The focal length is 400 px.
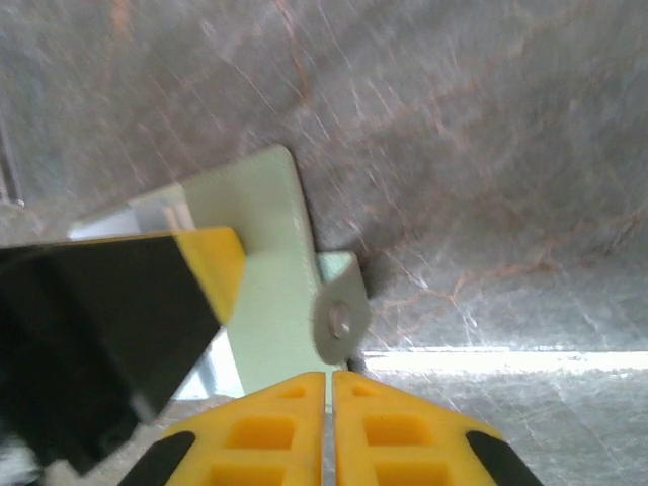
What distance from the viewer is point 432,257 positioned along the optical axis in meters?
0.127

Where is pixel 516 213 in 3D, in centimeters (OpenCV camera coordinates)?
(5.3, -0.7, 11.1)

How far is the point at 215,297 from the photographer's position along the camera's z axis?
0.132m

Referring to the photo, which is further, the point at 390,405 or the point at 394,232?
the point at 394,232

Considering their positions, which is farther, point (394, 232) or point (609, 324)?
point (394, 232)

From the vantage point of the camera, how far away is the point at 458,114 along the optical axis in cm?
11.2

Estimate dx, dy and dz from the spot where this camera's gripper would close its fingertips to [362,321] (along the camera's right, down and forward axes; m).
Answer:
(0.010, -0.011, 0.025)

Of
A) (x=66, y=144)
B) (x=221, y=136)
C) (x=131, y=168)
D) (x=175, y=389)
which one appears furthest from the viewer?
(x=66, y=144)

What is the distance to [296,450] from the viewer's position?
0.192ft

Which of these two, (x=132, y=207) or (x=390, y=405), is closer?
(x=390, y=405)

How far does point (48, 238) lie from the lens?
0.826ft

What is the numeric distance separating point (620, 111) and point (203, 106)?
0.454 feet

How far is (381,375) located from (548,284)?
0.068m

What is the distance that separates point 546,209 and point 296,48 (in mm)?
93

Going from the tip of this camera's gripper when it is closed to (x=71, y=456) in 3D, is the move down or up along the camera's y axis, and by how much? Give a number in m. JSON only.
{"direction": "down", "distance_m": 0.024}

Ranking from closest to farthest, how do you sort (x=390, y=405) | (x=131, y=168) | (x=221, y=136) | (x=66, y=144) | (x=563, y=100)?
(x=390, y=405)
(x=563, y=100)
(x=221, y=136)
(x=131, y=168)
(x=66, y=144)

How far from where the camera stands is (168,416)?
0.764 feet

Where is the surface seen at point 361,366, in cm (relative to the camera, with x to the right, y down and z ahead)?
(1.3, 4.8, 15.2)

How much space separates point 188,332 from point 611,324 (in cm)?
12.2

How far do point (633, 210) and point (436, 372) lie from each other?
76 millimetres

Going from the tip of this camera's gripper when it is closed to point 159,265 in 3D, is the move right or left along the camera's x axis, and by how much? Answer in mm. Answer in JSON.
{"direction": "left", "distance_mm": 51}

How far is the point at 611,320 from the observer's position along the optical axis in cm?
10.6

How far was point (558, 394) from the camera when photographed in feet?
0.386

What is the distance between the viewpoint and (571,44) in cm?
9.5

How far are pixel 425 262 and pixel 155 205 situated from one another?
130mm

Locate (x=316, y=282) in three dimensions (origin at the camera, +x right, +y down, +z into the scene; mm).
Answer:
(-4, 16, 149)

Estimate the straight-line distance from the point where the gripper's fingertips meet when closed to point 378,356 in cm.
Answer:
5.7
